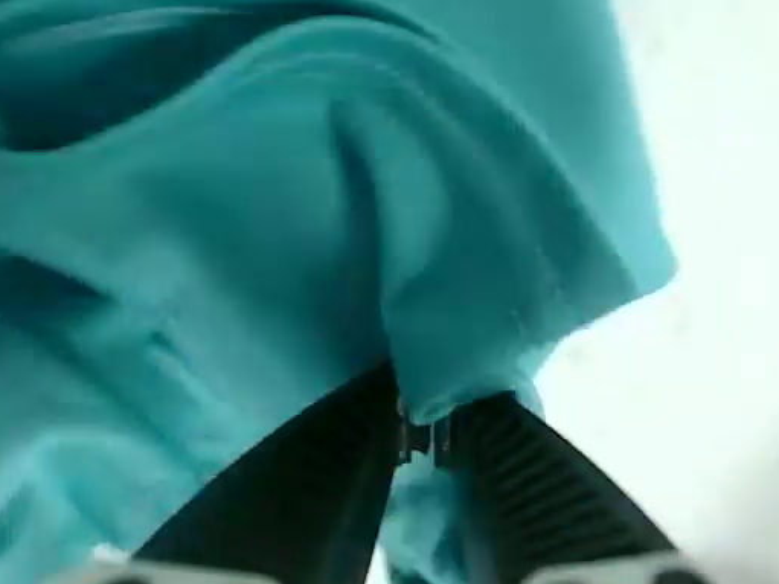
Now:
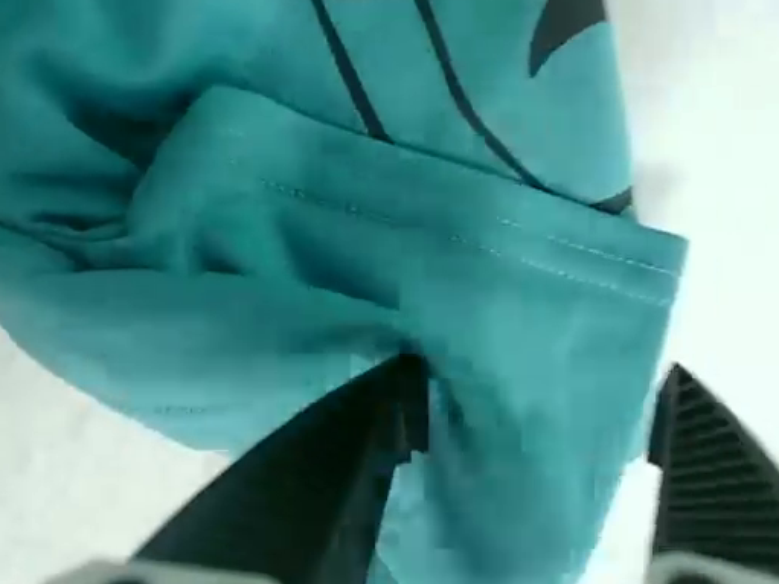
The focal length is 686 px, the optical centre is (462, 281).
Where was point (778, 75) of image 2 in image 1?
out of view
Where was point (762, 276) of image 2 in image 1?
out of view
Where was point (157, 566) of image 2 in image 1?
on the gripper
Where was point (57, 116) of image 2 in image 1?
out of view
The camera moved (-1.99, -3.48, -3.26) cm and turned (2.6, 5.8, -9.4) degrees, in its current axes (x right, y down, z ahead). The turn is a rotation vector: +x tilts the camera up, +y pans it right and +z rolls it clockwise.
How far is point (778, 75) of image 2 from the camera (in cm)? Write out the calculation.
Match in image 1: out of view, so can't triangulate
Depth: about 16.5 cm
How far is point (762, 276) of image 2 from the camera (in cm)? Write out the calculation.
Match in image 1: out of view, so can't triangulate
Depth: about 18.2 cm
